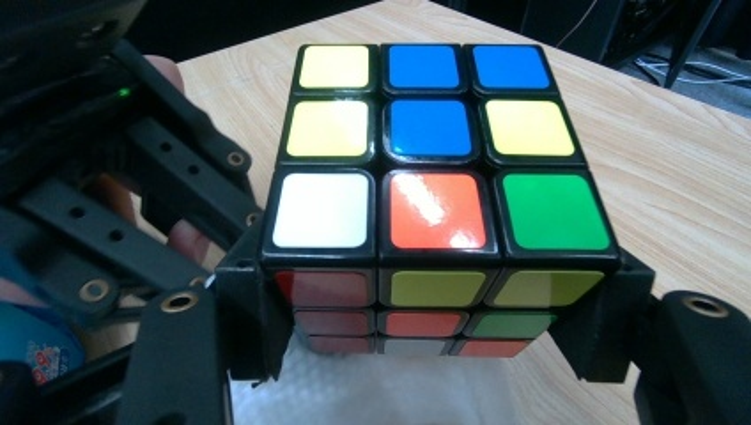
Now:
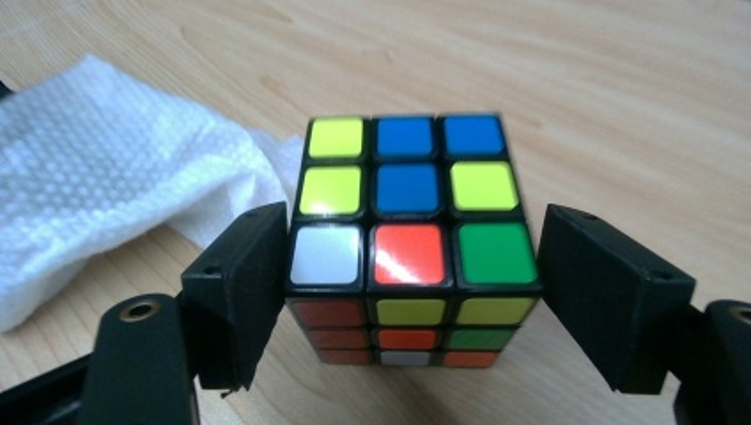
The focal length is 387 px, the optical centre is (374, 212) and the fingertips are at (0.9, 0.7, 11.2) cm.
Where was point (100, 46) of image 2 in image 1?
[254, 117]
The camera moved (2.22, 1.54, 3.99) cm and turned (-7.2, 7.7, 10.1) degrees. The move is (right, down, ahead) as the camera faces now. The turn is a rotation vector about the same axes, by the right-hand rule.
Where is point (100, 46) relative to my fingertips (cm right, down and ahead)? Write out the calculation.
Same point in image 1: (254, 117)
Lens distortion: small
Without the rotation = (254, 117) rotated by (7.2, -7.7, -10.1) degrees = (167, 87)
Parallax in x = 167 - 100 = 67 px
Pixels from centre = 167 - 374 = -207 px
Depth = (focal length * move right - pixels from centre * move ahead) / parallax = (387 * 2.22 - (-207) * 3.99) / 67 = (859.14 - (-825.93)) / 67 = 1685.07 / 67 = 25.2 cm
Right of the camera: about -18.2 cm
Down from the camera: about -10.9 cm
From the fingertips = (right, down, depth) - fingertips = (-18.2, -10.9, 25.2) - (0.9, 0.7, 11.2) = (-19.1, -11.6, 14.0) cm
Between the fingers? no
